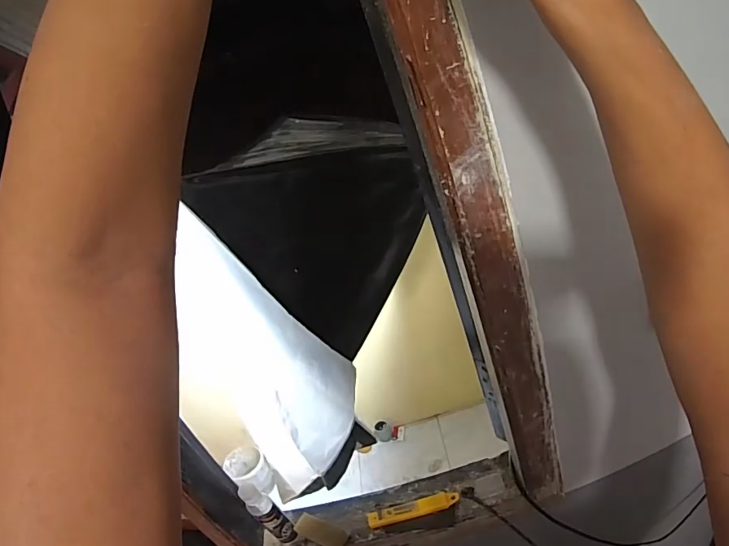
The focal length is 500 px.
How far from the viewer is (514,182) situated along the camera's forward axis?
36.6cm

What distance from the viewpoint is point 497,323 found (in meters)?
0.433

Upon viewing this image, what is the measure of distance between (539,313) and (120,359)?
0.362 meters

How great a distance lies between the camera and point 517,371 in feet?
1.520

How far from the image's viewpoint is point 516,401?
1.596 feet

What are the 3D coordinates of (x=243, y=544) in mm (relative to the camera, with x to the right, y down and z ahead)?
(-170, 383, 606)

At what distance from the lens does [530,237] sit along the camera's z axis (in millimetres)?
390

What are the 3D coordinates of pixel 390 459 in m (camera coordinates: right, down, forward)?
(0.102, 0.825, 2.087)

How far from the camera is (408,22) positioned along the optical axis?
30.4cm

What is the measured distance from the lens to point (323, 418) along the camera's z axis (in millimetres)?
778

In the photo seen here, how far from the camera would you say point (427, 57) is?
316mm

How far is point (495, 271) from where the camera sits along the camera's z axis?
1.331 ft

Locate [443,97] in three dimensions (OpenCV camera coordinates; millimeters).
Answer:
(55, -122, 330)

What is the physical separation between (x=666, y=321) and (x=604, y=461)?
0.449 m
